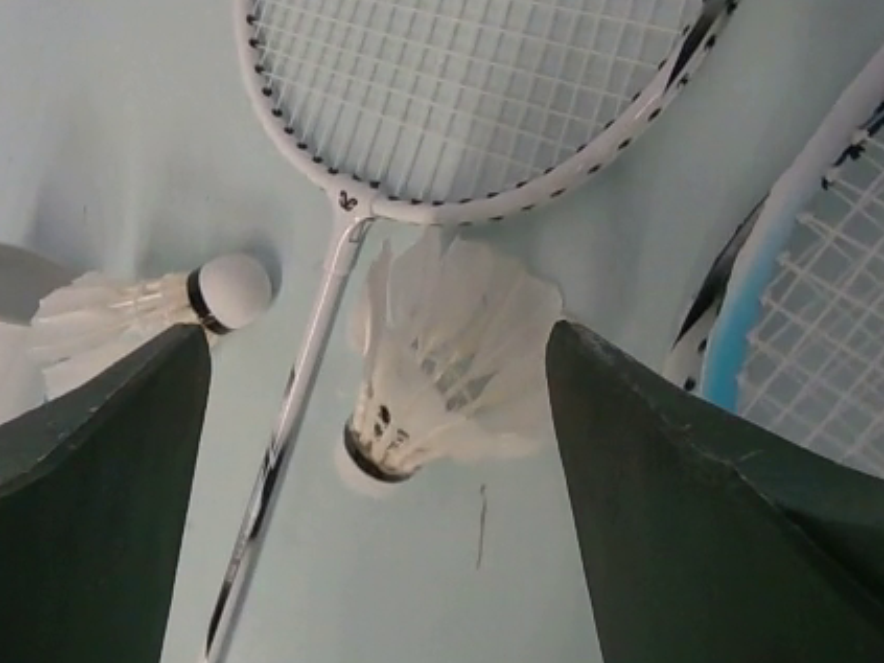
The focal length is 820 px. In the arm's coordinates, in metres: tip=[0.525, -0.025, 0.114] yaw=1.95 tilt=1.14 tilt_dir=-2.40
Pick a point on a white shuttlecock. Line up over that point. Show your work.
White shuttlecock: at (97, 318)
Spot straight below the gripper: (595, 339)
Gap right in the picture ≈ -0.173 m
Gap up in the picture ≈ 0.009 m
Picture right, in the arm's axes = (cos(yaw), sin(yaw)) = (cos(1.95), sin(1.95)) = (-0.370, 0.929)
Picture up, in the arm's axes = (-sin(yaw), cos(yaw)) = (-0.929, -0.370)
Move = gap right * picture right + gap up * picture up = -0.173 * (-0.370, 0.929) + 0.009 * (-0.929, -0.370) = (0.056, -0.164) m
Goal = tip + move = (0.525, -0.025) + (0.056, -0.164) = (0.581, -0.189) m
Length of the move = sqrt(0.056^2 + (-0.164)^2) = 0.173 m
Lined up before the move (within 0.02 m)? 0.173 >= 0.02, so no
